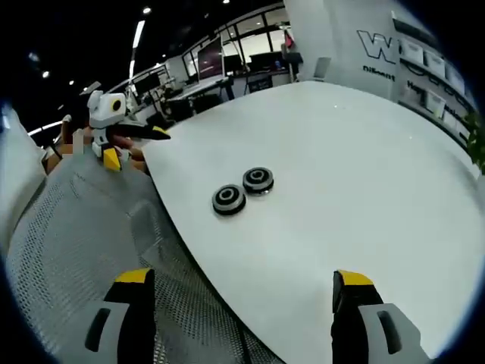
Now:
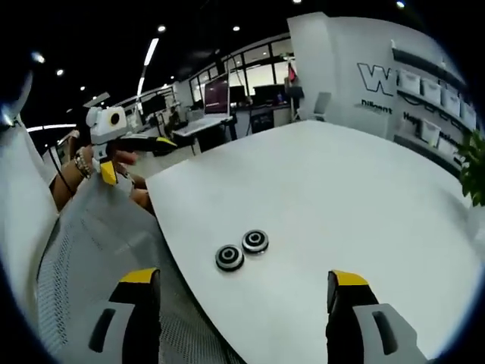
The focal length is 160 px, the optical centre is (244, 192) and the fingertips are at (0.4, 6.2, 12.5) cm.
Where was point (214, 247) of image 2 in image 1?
[211, 190]
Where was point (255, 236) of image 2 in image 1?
[257, 174]
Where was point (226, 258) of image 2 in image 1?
[225, 198]
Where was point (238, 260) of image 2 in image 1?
[238, 201]
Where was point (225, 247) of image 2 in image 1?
[223, 188]
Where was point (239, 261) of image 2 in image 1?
[239, 202]
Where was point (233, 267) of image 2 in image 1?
[233, 209]
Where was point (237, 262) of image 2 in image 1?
[237, 202]
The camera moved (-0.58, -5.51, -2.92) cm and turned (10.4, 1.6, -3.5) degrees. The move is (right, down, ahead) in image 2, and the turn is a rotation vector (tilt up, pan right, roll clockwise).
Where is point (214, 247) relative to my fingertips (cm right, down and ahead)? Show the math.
In image 1: (211, 190)
Lens distortion: too large to triangulate
Estimated depth ≈ 26.7 cm
Right of the camera ≈ -5.3 cm
Down from the camera ≈ 9.6 cm
From the fingertips = (right, down, depth) - fingertips = (-5.3, 9.6, 26.7) - (0.4, 6.2, 12.5) = (-5.7, 3.4, 14.2) cm
Would closing now pinch that exact spot? no
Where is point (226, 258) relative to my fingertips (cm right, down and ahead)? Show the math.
In image 1: (225, 198)
Lens distortion: too large to triangulate
Estimated depth ≈ 22.3 cm
Right of the camera ≈ -2.6 cm
Down from the camera ≈ 9.7 cm
From the fingertips = (right, down, depth) - fingertips = (-2.6, 9.7, 22.3) - (0.4, 6.2, 12.5) = (-3.0, 3.5, 9.8) cm
Would closing now pinch that exact spot? no
